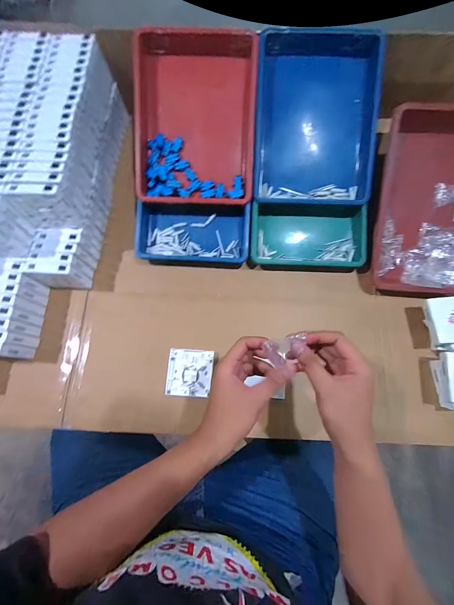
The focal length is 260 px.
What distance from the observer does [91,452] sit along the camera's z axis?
46.8 cm

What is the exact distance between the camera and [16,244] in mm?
466

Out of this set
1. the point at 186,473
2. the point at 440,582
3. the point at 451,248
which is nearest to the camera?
the point at 186,473

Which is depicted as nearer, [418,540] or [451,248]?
[451,248]

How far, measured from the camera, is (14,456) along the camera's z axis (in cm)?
110.0

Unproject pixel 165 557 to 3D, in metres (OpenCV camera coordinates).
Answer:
(-0.064, 0.268, 0.272)

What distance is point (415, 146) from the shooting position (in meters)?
0.50

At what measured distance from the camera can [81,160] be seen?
0.49 meters

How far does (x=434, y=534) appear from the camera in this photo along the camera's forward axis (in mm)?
1086

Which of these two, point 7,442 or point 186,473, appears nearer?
point 186,473

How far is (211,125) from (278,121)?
143mm

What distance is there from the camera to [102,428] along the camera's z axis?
0.48 metres

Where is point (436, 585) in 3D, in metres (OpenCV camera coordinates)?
(0.845, 1.143, 1.042)

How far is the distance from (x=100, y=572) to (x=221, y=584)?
0.408 feet

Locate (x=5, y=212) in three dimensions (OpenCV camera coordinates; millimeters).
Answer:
(-370, -151, 432)

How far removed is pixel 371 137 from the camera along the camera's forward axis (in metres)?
0.52

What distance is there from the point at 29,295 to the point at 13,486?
3.554 ft

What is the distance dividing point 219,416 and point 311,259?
401 mm

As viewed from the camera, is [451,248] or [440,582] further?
[440,582]

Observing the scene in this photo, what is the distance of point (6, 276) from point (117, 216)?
0.32 metres

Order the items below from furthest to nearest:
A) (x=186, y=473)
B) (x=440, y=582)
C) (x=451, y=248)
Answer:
(x=440, y=582), (x=451, y=248), (x=186, y=473)

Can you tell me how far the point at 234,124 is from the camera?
0.54 metres

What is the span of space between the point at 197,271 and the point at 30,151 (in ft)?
1.21
